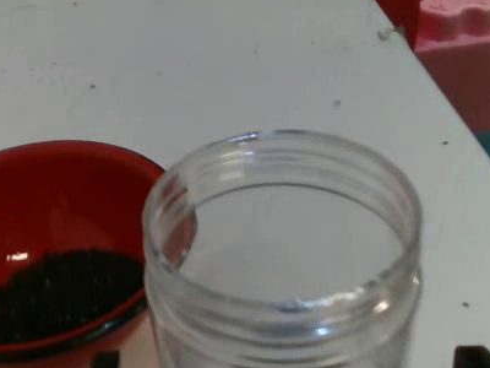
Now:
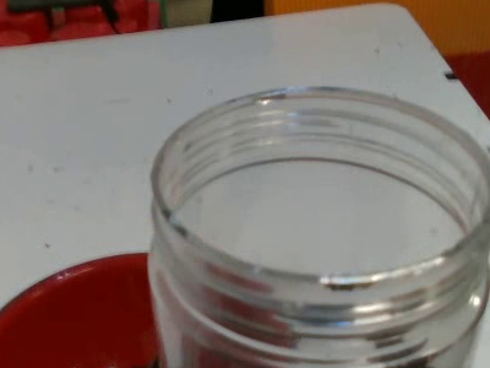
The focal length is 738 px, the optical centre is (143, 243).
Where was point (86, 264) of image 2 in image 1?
out of view
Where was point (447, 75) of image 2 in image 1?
out of view
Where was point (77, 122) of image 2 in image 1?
out of view
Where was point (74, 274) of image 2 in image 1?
out of view
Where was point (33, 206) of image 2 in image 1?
out of view
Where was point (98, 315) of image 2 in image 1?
[7, 205]
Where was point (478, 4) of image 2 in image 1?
out of view
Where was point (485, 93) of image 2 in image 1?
out of view
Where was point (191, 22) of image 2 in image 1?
out of view
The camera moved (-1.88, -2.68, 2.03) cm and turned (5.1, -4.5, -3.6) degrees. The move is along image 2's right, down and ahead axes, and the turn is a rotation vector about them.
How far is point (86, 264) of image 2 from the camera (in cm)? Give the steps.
Match in image 1: out of view, so can't triangulate
Estimated depth ~ 39.8 cm
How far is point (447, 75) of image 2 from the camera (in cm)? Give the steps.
Match in image 1: out of view, so can't triangulate
Estimated depth ~ 64.4 cm
